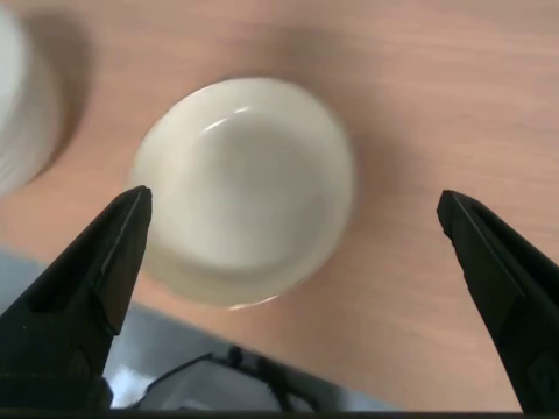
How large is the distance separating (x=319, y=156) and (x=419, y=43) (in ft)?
0.317

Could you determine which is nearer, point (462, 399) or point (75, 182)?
point (462, 399)

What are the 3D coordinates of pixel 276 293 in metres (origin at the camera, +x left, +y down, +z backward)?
(0.002, 0.048, -0.219)

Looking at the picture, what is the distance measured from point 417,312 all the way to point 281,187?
0.104m

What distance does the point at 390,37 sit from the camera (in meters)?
0.249

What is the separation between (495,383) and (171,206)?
205 millimetres

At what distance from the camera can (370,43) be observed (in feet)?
0.822

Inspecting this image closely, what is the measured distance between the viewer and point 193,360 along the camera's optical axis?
3.370 ft

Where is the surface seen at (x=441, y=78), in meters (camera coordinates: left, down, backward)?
(-0.098, -0.079, -0.233)

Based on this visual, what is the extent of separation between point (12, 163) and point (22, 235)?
0.054 metres

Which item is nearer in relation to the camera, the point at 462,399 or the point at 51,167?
the point at 462,399

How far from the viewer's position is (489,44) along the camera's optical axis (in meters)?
0.232

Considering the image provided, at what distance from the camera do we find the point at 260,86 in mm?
255

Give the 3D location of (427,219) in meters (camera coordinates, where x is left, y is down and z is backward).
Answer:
(-0.082, 0.005, -0.213)

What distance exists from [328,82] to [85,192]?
0.187 metres

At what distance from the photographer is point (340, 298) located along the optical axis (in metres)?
0.212

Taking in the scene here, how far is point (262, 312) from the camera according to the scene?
22.0 centimetres

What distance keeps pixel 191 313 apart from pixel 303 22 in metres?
0.210

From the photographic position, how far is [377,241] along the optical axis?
0.216m

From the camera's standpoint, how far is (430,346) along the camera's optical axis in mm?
196
